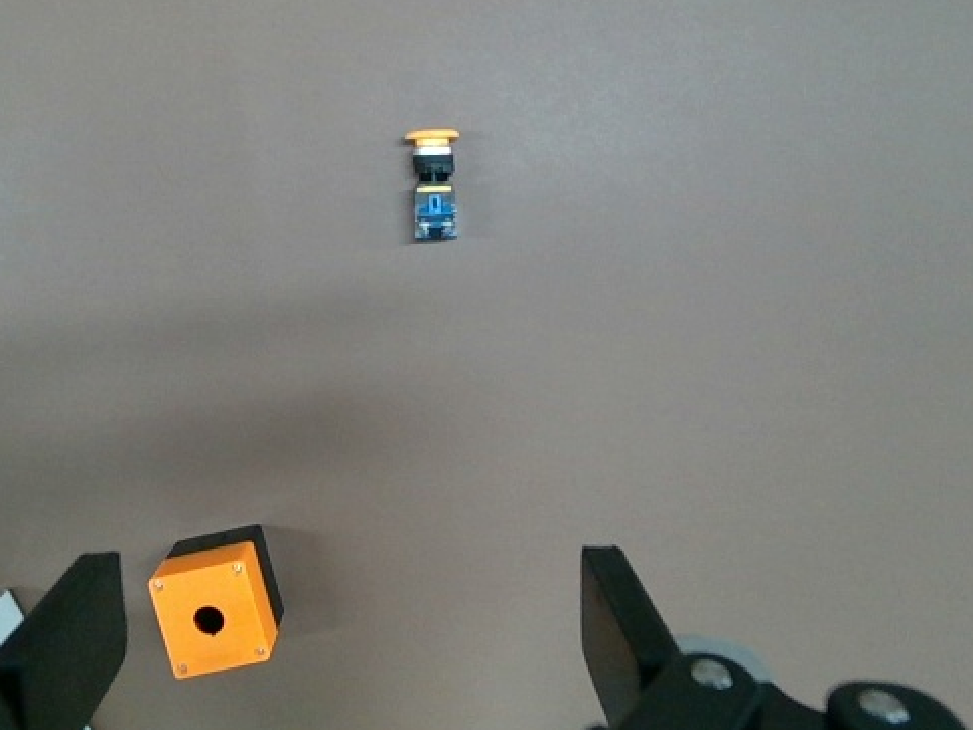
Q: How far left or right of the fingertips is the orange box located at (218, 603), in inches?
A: Around 4.6 inches to the left.
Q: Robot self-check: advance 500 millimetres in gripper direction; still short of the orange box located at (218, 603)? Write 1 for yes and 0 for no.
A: 0
